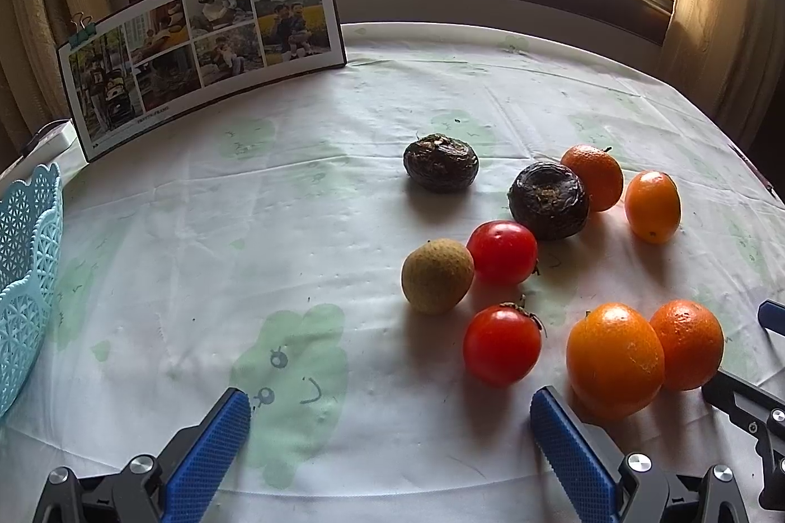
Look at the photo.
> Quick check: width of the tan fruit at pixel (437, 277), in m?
0.027m
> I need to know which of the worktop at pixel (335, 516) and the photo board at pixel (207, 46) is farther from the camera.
the photo board
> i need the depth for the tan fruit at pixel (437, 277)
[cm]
11.1cm
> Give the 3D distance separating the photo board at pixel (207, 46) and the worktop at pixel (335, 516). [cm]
36.8cm
